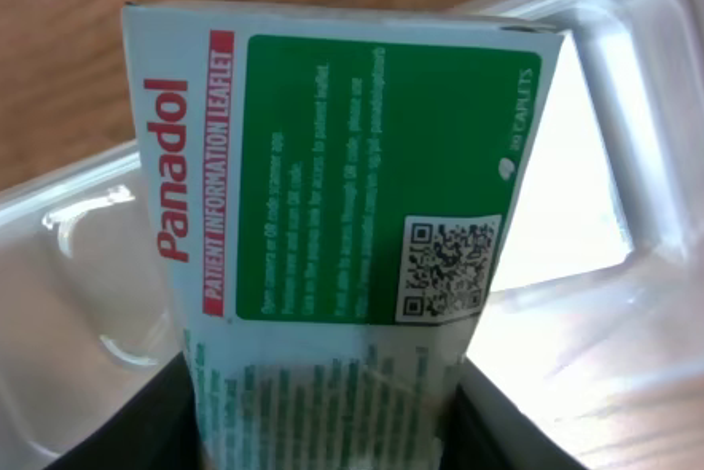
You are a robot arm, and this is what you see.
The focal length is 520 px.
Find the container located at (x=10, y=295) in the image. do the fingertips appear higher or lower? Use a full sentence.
In the image, the fingertips appear lower than the container located at (x=10, y=295).

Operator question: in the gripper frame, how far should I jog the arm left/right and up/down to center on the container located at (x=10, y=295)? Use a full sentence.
It's 7.8 in left and 4.8 in down in the gripper's frame.

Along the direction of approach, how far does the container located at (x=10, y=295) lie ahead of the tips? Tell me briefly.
Roughly 7.6 in.

